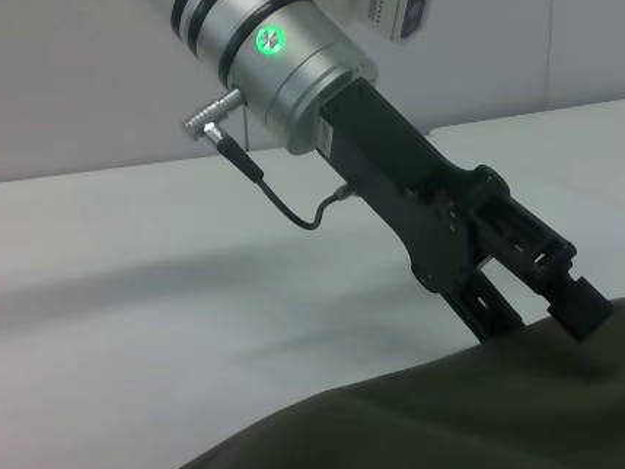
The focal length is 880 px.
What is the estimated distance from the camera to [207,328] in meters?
0.519

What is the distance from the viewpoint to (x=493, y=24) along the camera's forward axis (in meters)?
1.010

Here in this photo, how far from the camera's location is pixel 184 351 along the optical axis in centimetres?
49.1

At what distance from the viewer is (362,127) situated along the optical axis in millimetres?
432

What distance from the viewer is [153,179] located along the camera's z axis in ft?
2.746

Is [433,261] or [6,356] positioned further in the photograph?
[6,356]

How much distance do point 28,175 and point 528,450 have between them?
0.632 meters

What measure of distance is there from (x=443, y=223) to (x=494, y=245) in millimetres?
27

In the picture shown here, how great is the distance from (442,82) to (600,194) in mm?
327

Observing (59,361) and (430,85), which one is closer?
(59,361)

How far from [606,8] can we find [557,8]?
0.244 feet

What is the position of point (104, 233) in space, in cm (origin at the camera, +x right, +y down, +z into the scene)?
(-16.0, -0.1, 69.2)

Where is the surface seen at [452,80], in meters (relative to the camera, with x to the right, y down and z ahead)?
(0.162, -0.178, 1.013)

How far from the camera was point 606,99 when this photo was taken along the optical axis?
43.70 inches

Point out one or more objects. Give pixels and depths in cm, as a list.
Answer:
- cloth (532,460): 34.0 cm

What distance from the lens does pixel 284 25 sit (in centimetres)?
44.5

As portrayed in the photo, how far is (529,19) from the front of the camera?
1029 millimetres

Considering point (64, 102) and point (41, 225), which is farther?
point (64, 102)
